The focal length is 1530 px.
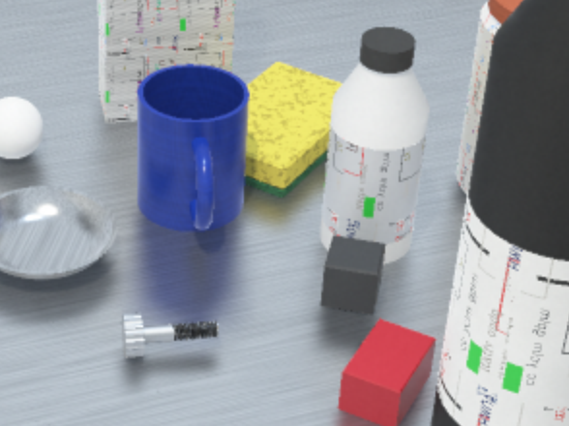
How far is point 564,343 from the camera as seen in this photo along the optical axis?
69.7 cm

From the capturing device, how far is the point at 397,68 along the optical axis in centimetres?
85.4

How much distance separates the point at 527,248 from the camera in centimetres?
67.4

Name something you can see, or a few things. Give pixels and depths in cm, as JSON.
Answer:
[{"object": "block", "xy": [386, 374], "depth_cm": 79.6}, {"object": "bolt", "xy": [161, 334], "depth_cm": 83.0}, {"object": "cube", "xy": [353, 275], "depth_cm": 86.4}]

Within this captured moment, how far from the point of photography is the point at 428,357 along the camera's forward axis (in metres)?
0.821

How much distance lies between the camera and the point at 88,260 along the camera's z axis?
2.863 ft

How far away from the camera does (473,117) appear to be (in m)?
0.947

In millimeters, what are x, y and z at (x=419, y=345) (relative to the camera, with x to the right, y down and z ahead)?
(71, 70, 817)

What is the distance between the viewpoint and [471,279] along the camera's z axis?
71.0 cm

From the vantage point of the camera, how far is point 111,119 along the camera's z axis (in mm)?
1024

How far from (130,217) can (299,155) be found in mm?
114

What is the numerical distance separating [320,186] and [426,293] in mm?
120

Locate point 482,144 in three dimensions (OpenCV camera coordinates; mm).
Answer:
(86, -30, 679)
